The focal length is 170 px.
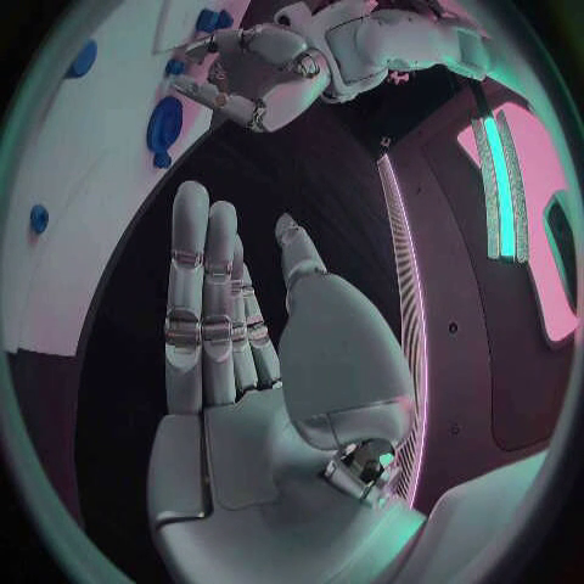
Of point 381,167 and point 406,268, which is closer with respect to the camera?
point 406,268

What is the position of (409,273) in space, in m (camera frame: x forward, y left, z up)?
(1.215, -1.090, 0.125)

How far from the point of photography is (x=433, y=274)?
41.34 inches

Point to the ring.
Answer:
[163, 124]

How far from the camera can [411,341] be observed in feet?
3.287

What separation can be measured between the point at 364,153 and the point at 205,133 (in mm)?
2066

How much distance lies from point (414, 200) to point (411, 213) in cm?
14.0

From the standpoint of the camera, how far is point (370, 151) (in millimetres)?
1806

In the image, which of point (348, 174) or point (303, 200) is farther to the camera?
point (348, 174)

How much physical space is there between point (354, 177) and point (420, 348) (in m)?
1.241

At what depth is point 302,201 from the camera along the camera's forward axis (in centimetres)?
72.0

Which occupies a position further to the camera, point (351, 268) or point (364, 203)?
point (364, 203)

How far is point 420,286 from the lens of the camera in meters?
1.151

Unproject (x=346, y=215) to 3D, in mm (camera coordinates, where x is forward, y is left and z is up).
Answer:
(928, -364, 367)

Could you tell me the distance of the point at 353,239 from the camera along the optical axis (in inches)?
36.06

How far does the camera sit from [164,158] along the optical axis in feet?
0.503

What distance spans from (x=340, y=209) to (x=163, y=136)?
3.051ft

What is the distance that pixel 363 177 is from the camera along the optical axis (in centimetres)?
132.0
